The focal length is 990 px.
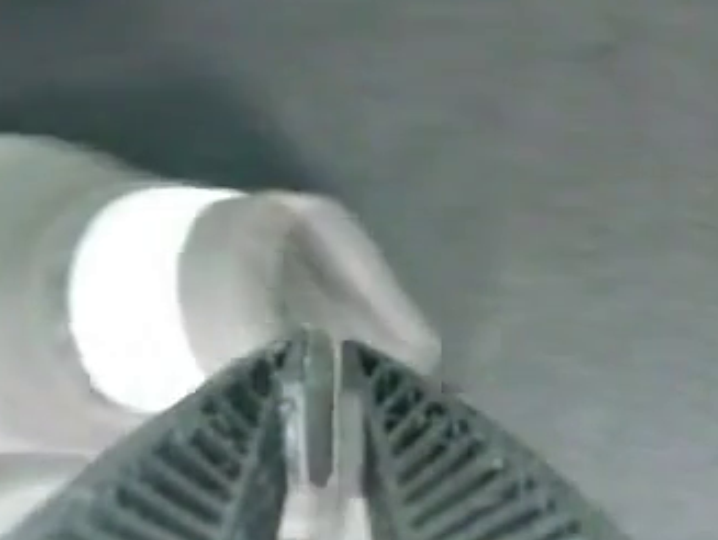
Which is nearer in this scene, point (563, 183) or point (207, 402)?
point (207, 402)

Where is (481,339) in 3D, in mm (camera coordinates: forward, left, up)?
(201, -25, -14)

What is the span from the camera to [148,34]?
7.52 inches

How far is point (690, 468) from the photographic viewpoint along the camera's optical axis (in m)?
0.206

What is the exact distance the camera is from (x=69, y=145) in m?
0.194

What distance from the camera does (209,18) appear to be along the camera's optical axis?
0.191 metres

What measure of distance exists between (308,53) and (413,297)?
0.053m

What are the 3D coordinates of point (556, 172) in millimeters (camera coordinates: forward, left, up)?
(196, -40, 20)

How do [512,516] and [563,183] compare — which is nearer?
[512,516]

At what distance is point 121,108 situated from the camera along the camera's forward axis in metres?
0.193

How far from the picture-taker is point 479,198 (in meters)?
0.197

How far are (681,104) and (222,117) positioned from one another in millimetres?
91

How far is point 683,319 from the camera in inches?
7.93

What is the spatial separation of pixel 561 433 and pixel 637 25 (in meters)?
0.084

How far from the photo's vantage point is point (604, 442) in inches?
8.08

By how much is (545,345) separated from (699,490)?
0.148 feet

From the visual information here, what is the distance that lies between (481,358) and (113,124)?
0.087 metres

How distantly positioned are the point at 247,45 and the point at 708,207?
3.86 inches

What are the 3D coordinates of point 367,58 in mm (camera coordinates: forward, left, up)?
(192, -2, 42)

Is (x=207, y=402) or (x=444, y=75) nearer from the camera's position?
(x=207, y=402)

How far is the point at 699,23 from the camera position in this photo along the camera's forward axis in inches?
7.57
